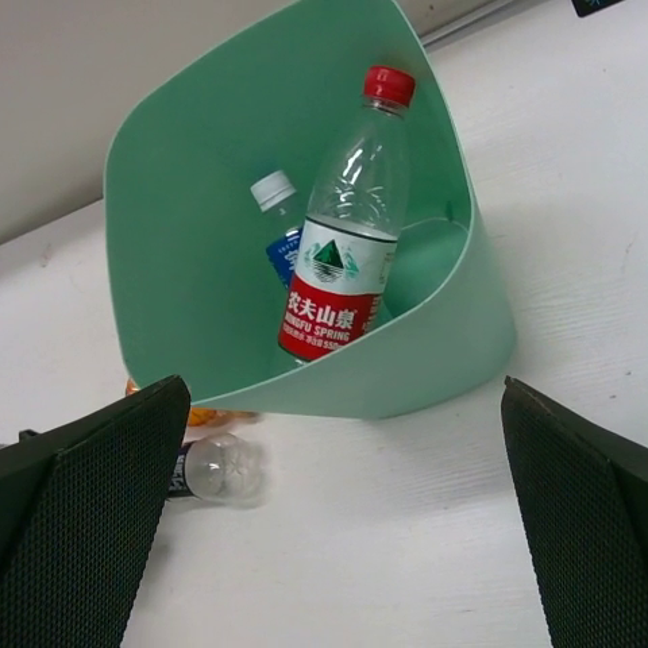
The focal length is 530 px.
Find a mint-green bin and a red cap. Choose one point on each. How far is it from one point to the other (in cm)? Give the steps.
Mint-green bin: at (261, 107), depth ≈ 35.6 cm
Red cap: at (389, 84), depth ≈ 32.5 cm
Difference in the image plane ≈ 8.5 cm
Depth difference = 35.6 − 32.5 = 3.1 cm
Total distance = √(difference in the image plane² + depth difference²) = √(8.5² + 3.1²) = 9.0 cm
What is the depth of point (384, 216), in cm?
34.0
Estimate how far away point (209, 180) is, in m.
0.381
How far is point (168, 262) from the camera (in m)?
0.345
